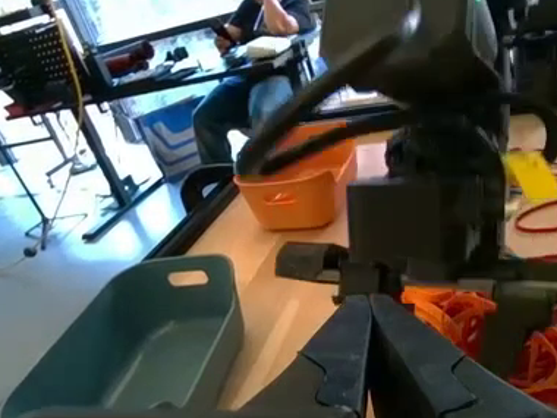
### Need to know the nearer one: the point at (191, 75) or the point at (93, 254).
the point at (191, 75)

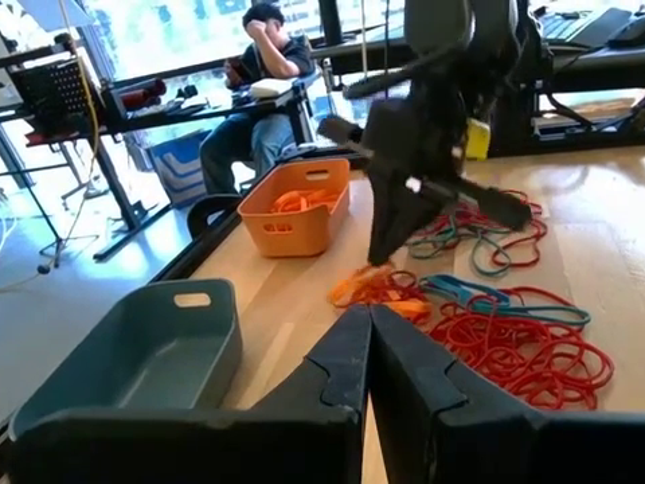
### Need to know the nearer one: the point at (335, 22) or the point at (288, 296).
the point at (288, 296)

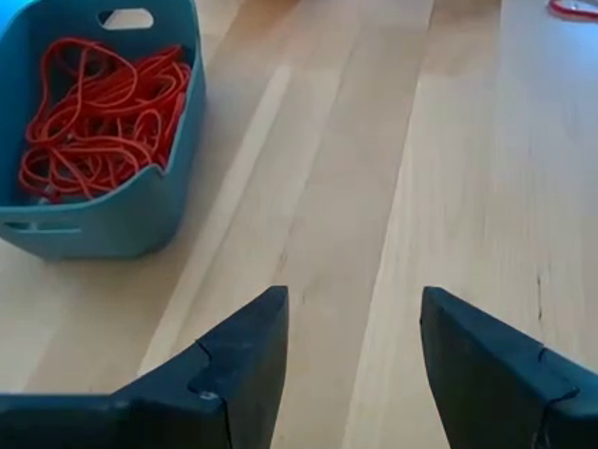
### Need to know the nearer one: the point at (387, 347) or the point at (216, 208).
the point at (387, 347)

